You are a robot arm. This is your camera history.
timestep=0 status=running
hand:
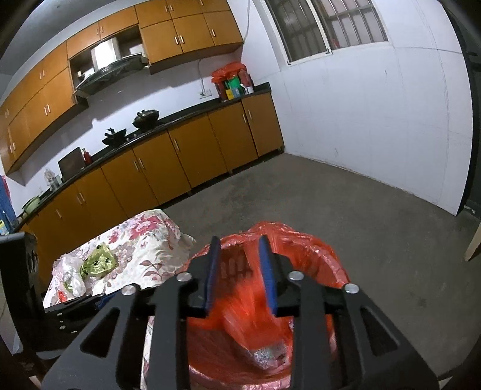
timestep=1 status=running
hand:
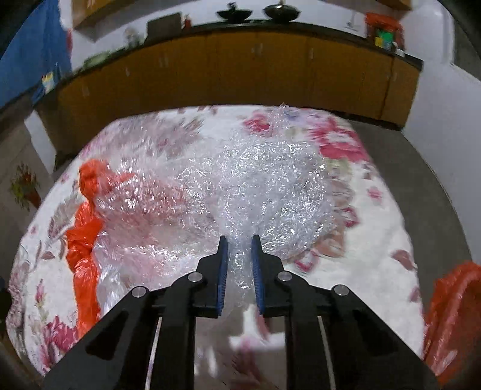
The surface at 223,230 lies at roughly 0.5 ft from the camera.
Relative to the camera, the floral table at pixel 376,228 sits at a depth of 0.5 ft.
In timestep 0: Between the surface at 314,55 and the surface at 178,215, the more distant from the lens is the surface at 178,215.
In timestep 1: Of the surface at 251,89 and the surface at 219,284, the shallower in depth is the surface at 219,284.
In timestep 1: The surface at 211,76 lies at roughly 4.1 ft from the camera.
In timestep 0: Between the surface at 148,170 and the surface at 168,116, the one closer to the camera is the surface at 148,170.
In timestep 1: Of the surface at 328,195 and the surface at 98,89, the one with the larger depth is the surface at 98,89.
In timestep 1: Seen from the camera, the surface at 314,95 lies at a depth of 4.2 ft.
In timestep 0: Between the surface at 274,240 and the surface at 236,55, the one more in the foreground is the surface at 274,240.
